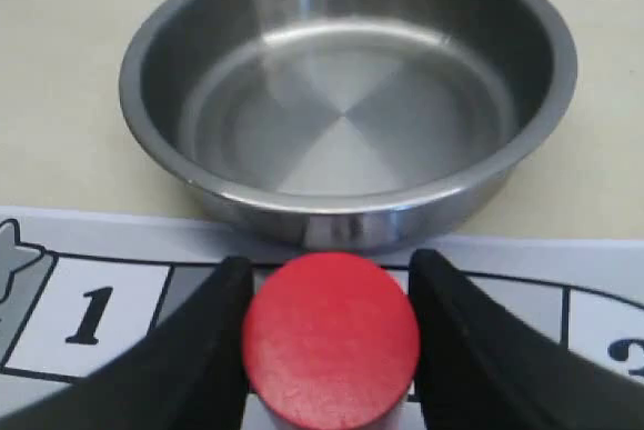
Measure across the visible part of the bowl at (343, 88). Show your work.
True span ≈ 16.6 cm
Opposite edges: (118, 90), (568, 104)
Span in pixels = √((568 − 118)² + (104 − 90)²) = 450 px
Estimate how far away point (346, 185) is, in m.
0.23
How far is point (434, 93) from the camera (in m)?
0.26
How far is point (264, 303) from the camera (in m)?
0.11
